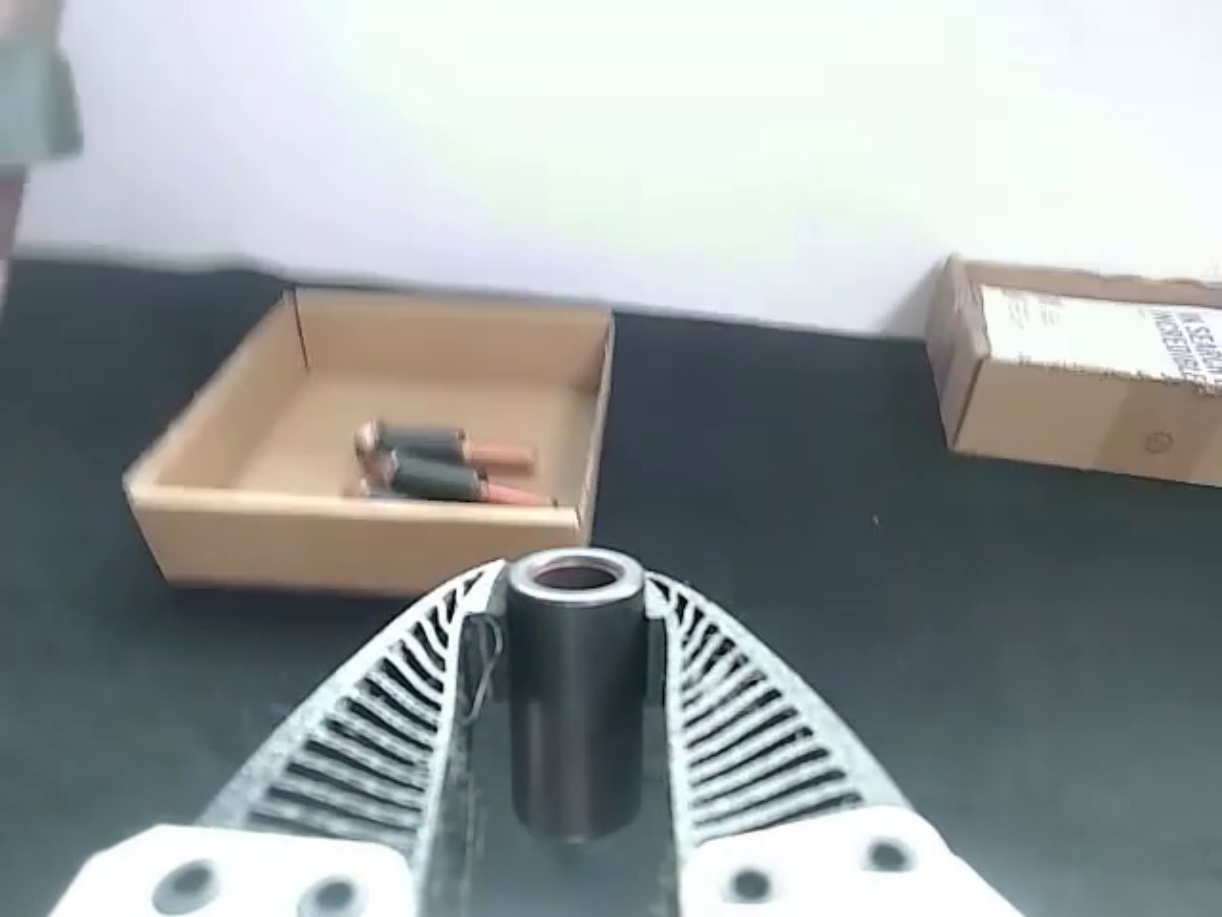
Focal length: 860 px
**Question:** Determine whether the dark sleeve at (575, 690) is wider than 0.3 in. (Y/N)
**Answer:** Y

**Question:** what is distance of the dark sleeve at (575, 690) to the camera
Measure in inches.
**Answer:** 4.7 in

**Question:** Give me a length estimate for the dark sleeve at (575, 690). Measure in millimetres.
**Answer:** 42 mm

